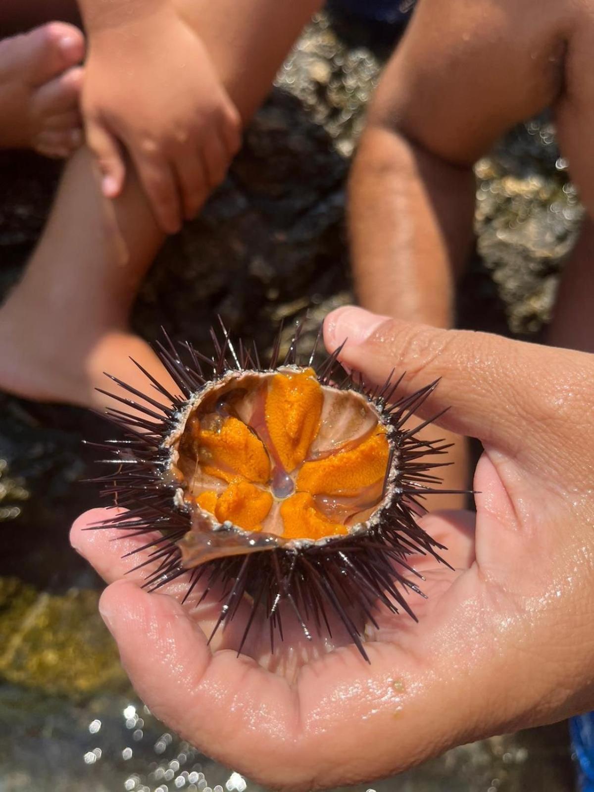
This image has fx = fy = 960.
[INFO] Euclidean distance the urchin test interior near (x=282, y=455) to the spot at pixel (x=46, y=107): 0.11 metres
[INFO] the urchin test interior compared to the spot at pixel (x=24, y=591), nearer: the urchin test interior
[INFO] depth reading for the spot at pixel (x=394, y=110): 0.25 metres
